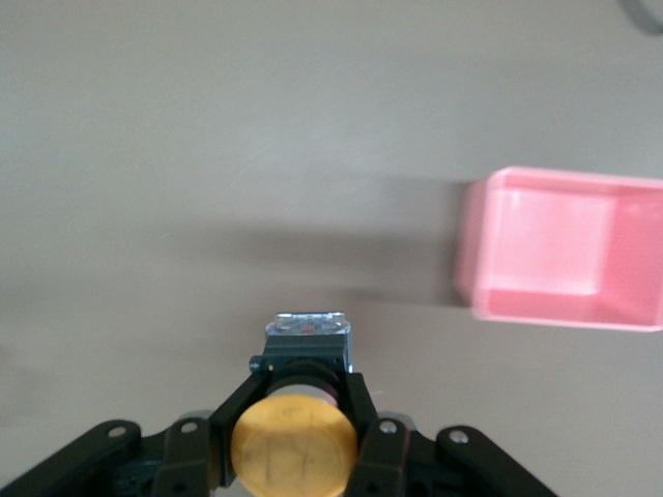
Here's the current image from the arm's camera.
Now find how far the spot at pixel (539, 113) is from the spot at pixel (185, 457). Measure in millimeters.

They're about 364 mm apart.

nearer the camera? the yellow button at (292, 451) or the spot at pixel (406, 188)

The yellow button at (292, 451) is closer.

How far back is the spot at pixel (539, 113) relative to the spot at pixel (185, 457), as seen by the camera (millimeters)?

Roughly 244 mm.

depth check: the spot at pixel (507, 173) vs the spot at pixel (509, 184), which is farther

The spot at pixel (509, 184) is further.

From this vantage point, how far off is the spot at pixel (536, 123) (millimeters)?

Depth: 342 mm.

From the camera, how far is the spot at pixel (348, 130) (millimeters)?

Somewhere near 338 mm.

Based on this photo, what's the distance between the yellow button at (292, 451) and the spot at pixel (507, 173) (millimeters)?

Around 236 mm.

